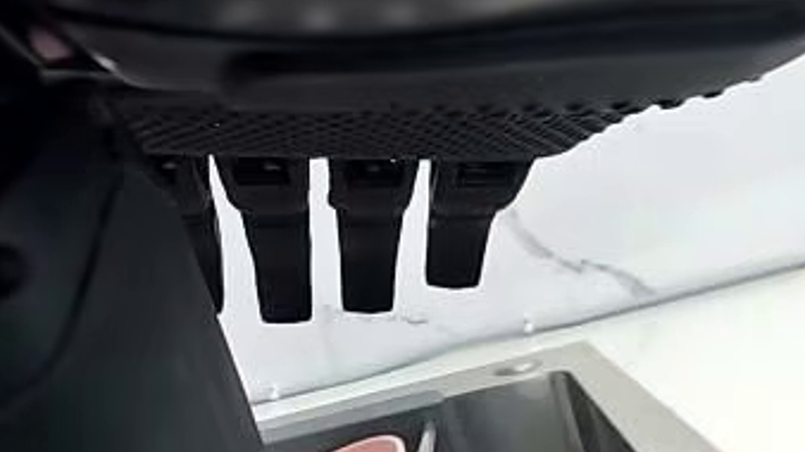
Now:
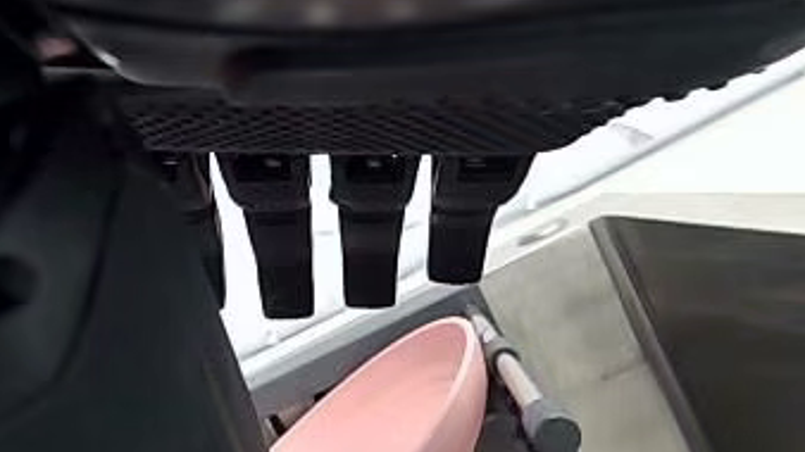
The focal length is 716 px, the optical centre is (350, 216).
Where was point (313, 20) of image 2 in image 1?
on the gripper
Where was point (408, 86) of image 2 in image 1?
on the gripper
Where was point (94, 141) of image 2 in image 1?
on the gripper
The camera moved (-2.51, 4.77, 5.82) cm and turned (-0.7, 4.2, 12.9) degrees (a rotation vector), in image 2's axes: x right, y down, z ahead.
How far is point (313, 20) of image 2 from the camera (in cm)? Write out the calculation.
In image 1: it moves with the camera, so can't triangulate
Depth ~ 5.8 cm
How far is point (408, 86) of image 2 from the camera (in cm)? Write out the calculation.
In image 1: it moves with the camera, so can't triangulate
Depth ~ 6.5 cm
